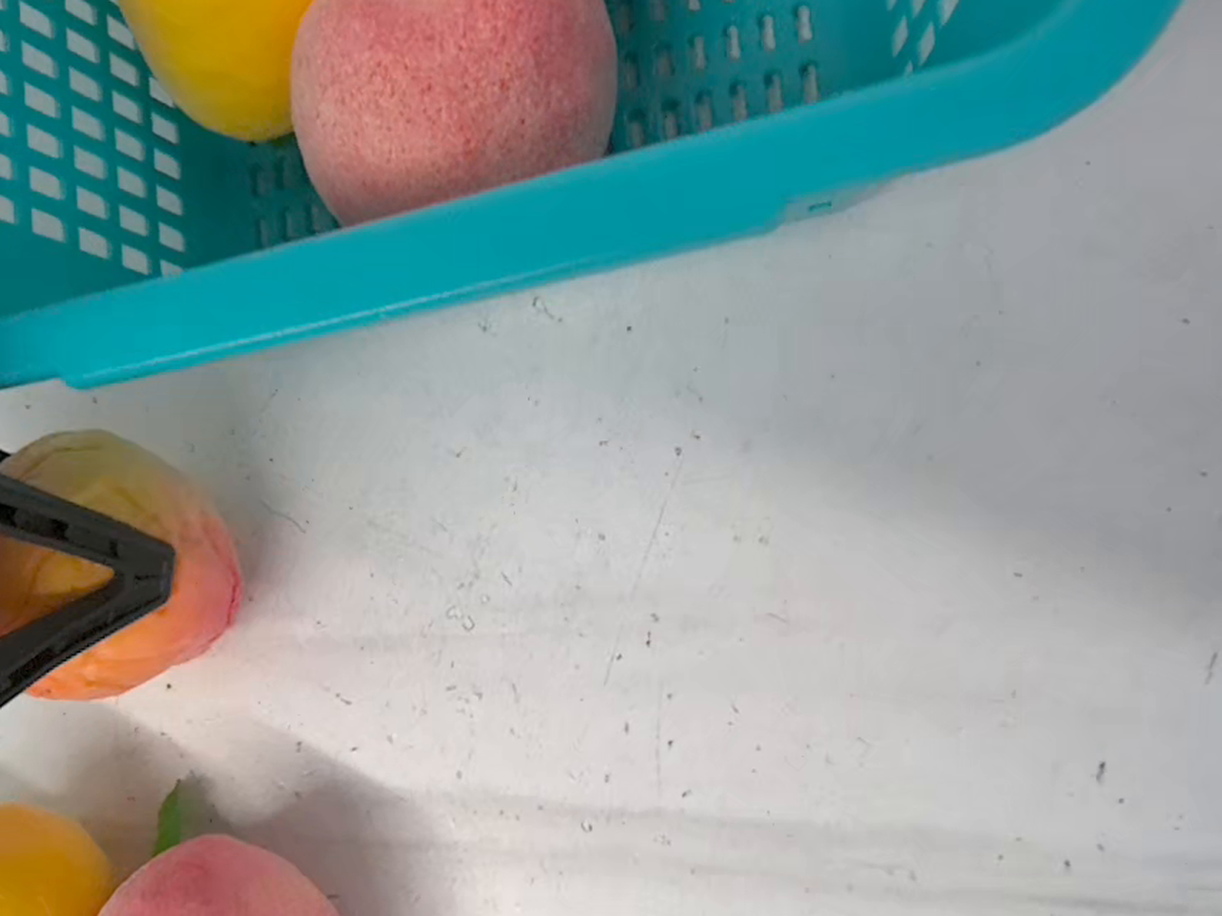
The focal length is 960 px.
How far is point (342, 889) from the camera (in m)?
0.280
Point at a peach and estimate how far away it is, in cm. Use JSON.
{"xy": [455, 37], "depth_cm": 20.5}
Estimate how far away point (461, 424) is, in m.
0.277
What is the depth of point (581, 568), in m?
0.264
